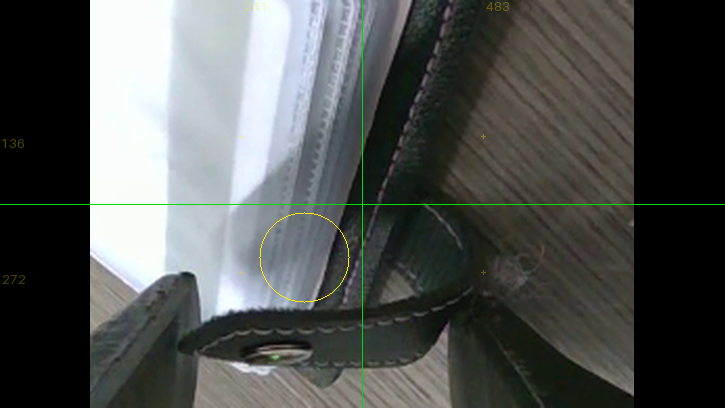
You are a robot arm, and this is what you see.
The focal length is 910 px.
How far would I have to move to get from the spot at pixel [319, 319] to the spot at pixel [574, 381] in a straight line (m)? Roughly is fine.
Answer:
0.04m.
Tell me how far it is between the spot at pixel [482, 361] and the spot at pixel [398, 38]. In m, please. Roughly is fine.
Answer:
0.04m.
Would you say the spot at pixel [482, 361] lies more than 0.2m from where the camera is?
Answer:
No.
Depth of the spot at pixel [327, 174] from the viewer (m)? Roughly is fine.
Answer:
0.13m.
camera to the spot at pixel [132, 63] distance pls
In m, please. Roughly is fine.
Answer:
0.13m.
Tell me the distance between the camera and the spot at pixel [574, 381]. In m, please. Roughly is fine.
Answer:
0.10m.
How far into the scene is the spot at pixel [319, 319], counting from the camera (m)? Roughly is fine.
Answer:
0.13m.
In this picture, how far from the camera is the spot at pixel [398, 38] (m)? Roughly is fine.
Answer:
0.11m.
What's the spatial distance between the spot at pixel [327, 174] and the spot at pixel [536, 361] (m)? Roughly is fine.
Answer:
0.04m.
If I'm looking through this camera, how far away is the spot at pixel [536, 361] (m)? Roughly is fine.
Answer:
0.11m.
